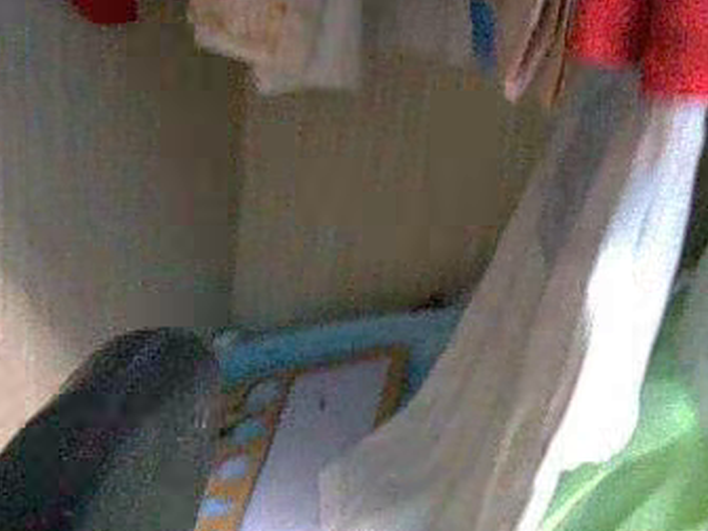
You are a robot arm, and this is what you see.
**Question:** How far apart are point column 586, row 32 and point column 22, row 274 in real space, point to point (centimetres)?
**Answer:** Straight line: 40.0cm.

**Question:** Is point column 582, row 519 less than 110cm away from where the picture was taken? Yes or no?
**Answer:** yes

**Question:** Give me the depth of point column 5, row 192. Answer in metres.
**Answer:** It's 0.475m away.

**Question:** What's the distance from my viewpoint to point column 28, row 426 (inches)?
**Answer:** Roughly 3.1in from the viewpoint.

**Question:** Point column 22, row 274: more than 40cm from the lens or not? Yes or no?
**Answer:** yes

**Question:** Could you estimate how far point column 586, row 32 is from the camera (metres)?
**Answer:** It's 0.189m away.

